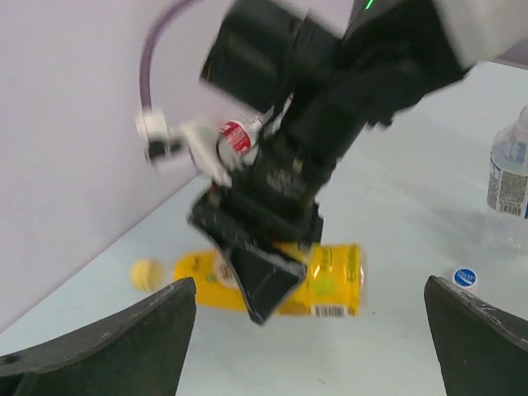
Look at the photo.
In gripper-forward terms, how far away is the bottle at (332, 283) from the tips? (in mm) Roughly 109 mm ahead of the tips.
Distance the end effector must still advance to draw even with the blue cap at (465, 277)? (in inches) It's 7.2 in.
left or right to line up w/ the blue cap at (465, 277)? That's right.
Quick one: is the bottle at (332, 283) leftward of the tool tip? Nope
